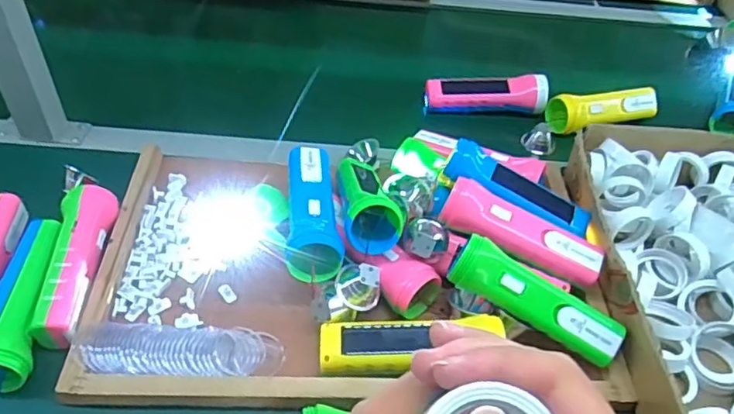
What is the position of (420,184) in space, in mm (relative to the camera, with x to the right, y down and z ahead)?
(53, -22, 576)

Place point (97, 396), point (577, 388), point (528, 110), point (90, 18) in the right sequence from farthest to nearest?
point (90, 18) > point (528, 110) > point (97, 396) > point (577, 388)

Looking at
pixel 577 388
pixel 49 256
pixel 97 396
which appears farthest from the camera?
pixel 49 256

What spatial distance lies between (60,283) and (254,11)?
0.699 metres

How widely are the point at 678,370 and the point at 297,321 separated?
0.343 meters

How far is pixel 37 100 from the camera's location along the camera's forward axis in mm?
644

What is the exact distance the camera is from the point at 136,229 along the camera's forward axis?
58.1 cm

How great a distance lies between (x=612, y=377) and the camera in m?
0.509

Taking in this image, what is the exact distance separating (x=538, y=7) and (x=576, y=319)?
0.758 m

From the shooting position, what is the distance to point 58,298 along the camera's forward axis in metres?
0.492

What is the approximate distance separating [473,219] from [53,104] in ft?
1.619

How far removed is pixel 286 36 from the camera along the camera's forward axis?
3.512ft

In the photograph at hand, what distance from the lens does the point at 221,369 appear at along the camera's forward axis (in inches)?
19.45

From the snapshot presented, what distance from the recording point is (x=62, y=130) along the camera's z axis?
26.72 inches

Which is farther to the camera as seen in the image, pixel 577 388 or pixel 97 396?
pixel 97 396

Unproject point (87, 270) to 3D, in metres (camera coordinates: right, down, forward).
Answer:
(-0.252, 0.058, 0.524)

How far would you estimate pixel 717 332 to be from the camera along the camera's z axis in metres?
0.543

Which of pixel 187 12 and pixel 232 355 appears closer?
pixel 232 355

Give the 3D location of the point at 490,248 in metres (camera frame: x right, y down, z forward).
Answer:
(0.108, 0.036, 0.509)

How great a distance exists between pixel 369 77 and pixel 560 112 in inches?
16.31

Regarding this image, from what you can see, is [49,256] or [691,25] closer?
[49,256]

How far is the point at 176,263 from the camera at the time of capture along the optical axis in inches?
22.23

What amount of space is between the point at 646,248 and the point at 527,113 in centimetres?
26.3
